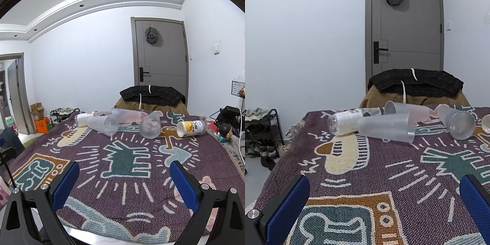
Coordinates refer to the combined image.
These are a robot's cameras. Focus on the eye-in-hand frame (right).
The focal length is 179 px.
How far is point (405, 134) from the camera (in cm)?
44.9
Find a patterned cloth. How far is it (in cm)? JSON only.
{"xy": [382, 182], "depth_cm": 33.1}
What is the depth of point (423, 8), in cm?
167.3
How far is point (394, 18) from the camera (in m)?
1.670
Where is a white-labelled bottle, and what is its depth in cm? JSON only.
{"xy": [343, 121], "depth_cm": 51.0}
